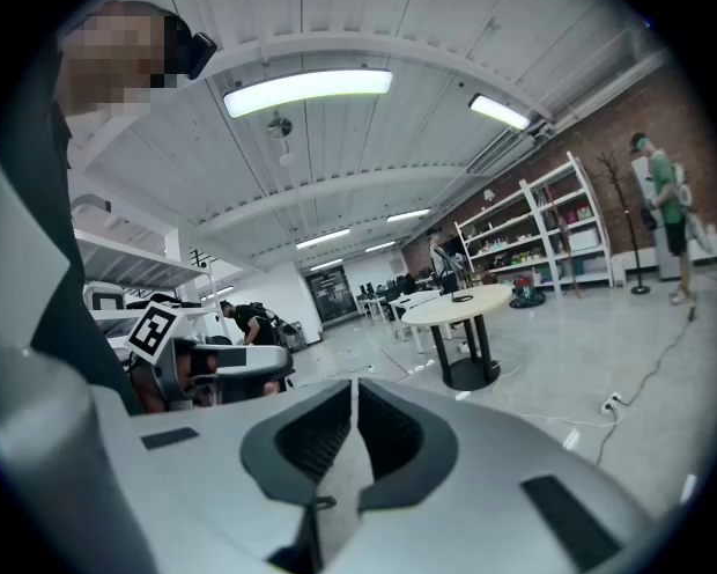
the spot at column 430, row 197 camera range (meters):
4.08
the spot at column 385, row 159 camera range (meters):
2.27
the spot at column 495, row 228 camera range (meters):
2.96
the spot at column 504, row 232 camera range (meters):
3.10
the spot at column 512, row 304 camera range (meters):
2.36
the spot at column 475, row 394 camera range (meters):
1.07
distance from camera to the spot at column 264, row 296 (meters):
4.91
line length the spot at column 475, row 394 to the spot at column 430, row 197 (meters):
4.49
